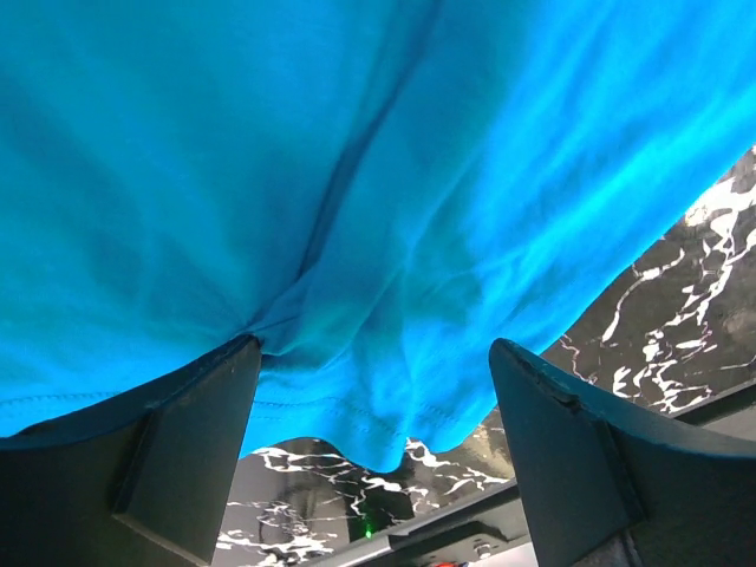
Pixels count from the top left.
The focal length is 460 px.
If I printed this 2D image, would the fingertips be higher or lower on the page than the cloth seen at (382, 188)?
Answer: Lower
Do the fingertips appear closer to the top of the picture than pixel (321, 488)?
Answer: Yes
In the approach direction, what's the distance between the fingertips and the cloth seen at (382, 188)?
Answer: Approx. 11 millimetres
